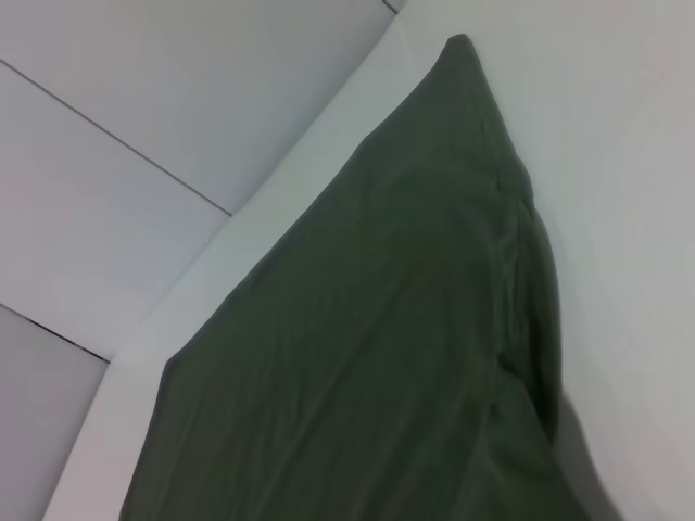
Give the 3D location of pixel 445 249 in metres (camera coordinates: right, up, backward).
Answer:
(0.057, 0.008, -0.410)

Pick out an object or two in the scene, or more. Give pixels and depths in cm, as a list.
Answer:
- shirt (380,358): 40.0 cm

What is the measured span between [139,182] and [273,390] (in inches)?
23.80

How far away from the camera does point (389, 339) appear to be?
1.328 ft

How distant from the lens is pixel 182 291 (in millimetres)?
1053

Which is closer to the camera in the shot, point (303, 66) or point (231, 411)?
point (231, 411)

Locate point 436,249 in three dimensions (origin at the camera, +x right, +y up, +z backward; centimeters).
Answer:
(5.2, 0.8, -42.1)

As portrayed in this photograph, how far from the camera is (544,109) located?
41.5cm

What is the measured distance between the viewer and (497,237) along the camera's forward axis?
0.369m

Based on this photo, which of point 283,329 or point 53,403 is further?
point 53,403

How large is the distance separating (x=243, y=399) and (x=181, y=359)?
27.6 centimetres

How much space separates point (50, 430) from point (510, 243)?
965mm

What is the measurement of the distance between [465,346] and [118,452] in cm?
62.9

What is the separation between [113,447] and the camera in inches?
33.83

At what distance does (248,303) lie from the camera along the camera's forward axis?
709 millimetres

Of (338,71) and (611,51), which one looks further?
(338,71)

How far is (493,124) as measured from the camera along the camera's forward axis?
0.456m

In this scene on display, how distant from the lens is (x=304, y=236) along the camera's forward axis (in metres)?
0.673
